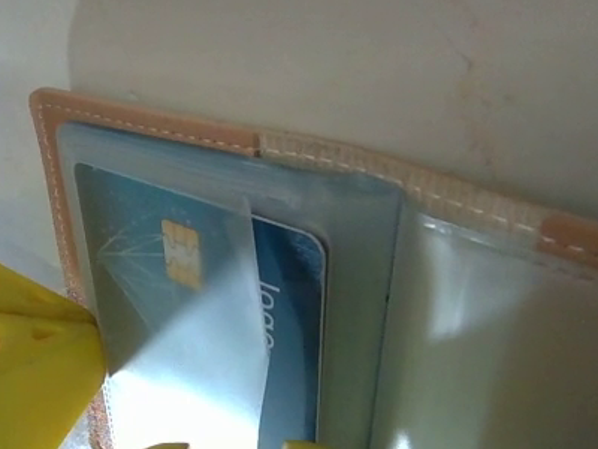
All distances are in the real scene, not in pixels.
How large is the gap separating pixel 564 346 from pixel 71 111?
0.095 m

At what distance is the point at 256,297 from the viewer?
8.5 centimetres

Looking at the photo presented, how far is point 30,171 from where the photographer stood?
138 mm

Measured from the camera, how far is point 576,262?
71 millimetres

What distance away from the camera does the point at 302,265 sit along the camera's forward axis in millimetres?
78

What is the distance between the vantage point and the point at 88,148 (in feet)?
0.324

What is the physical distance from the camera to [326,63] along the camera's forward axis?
0.268 ft

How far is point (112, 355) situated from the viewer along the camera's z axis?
12.0cm

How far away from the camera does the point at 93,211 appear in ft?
0.338

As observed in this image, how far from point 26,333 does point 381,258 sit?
73mm

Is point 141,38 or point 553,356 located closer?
point 553,356

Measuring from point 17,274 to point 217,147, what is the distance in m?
0.066

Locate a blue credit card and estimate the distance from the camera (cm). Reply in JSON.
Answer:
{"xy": [166, 292], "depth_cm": 9.7}

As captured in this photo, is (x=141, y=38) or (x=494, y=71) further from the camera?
(x=141, y=38)

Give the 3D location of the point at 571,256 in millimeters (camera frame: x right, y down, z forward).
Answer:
(31, 4, 71)

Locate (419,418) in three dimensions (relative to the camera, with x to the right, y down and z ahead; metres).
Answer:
(0.018, 0.030, 0.091)
